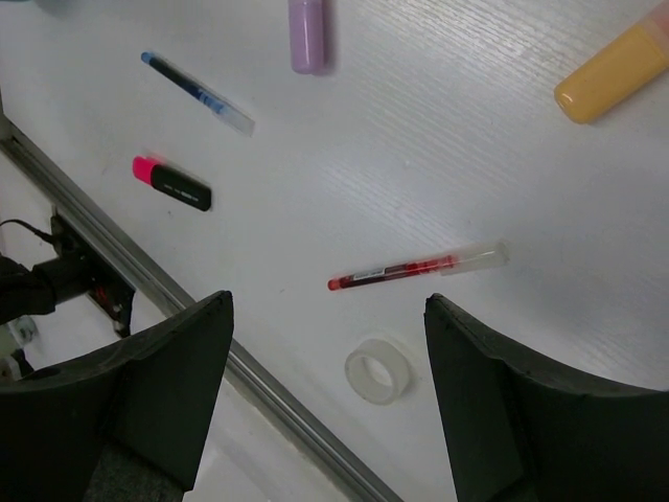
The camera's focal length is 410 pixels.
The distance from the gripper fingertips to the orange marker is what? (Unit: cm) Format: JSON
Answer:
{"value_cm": 16.4}
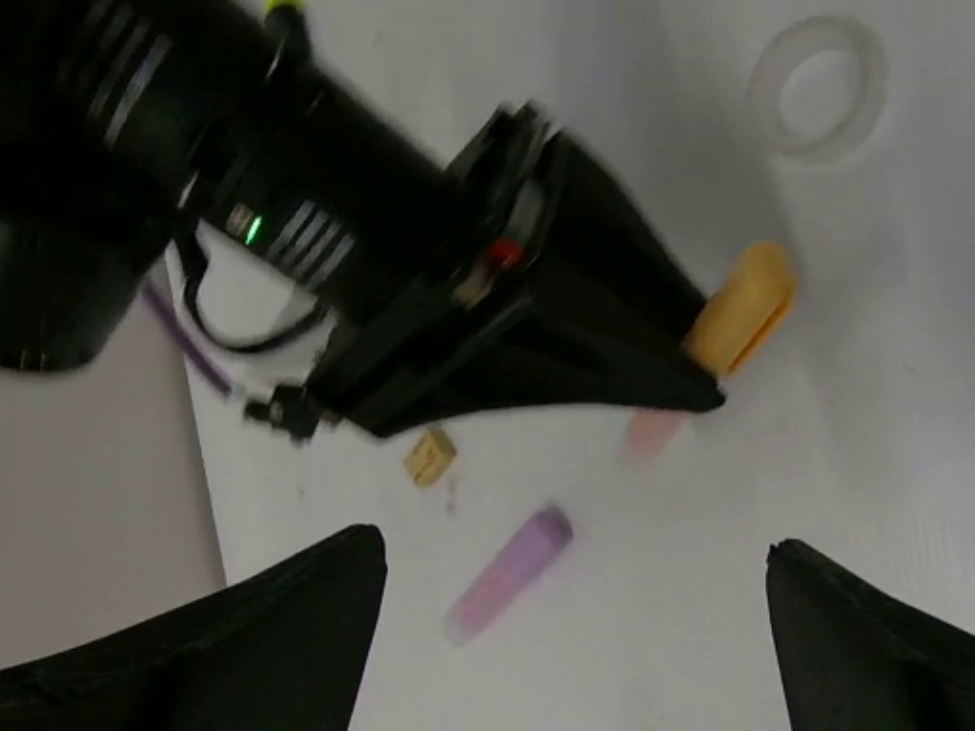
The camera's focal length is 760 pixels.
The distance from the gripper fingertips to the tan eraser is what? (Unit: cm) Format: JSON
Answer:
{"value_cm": 31.4}
